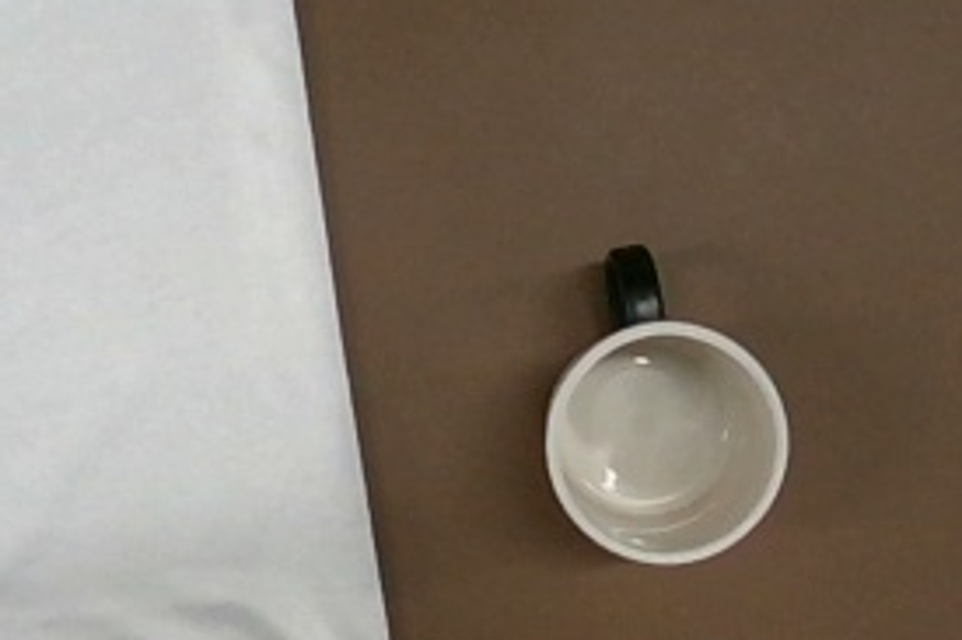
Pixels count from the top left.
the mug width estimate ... 10.4 centimeters
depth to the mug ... 60.9 centimeters
